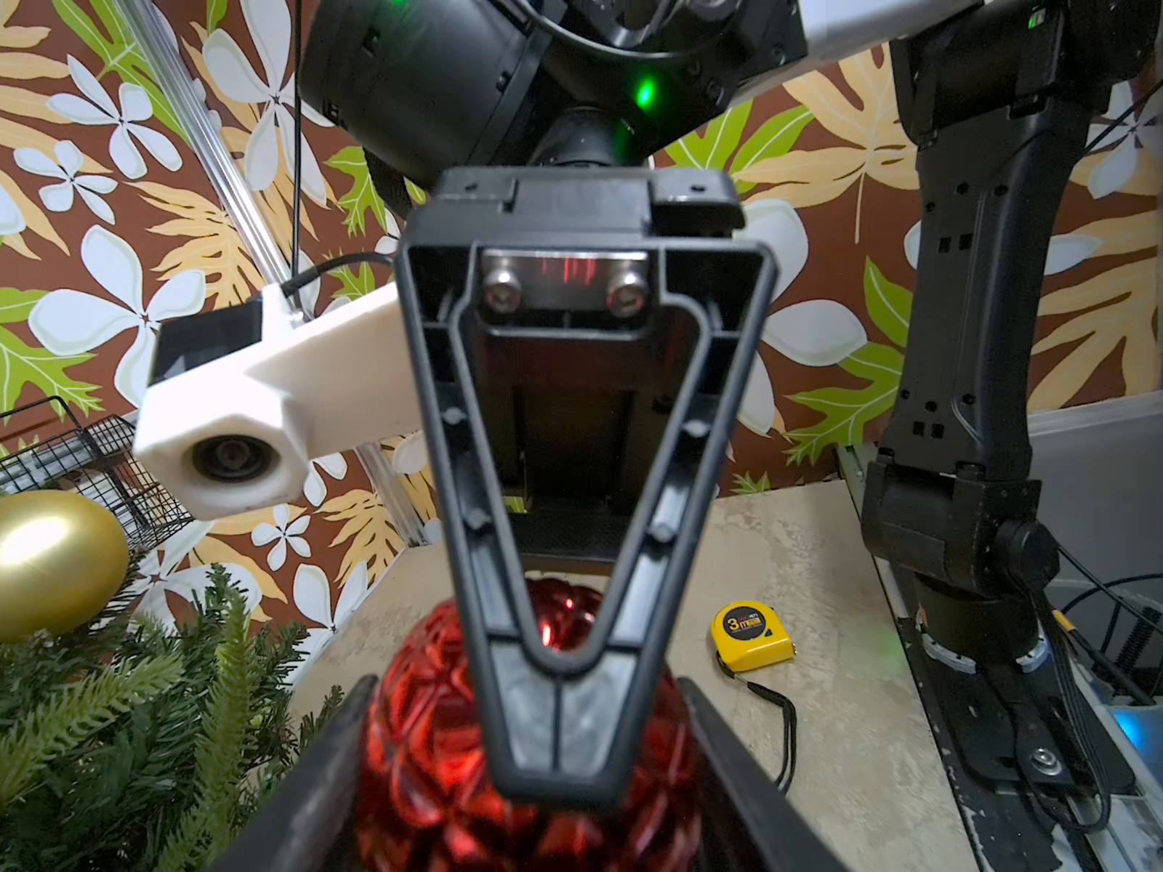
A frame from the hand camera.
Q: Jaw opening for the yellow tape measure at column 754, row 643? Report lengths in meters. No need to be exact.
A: Approx. 0.06 m.
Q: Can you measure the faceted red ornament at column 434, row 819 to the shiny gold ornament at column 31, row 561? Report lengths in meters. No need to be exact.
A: Approx. 0.22 m.
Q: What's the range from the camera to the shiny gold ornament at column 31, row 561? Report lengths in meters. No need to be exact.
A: Approx. 0.19 m.
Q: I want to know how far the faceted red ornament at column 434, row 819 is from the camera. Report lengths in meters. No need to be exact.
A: Approx. 0.06 m.
